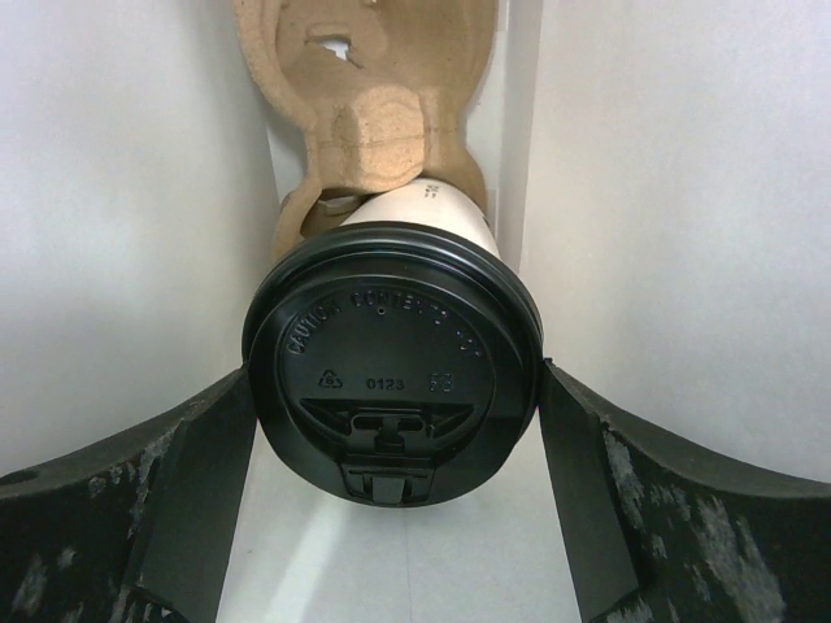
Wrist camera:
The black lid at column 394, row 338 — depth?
About 5.1 in
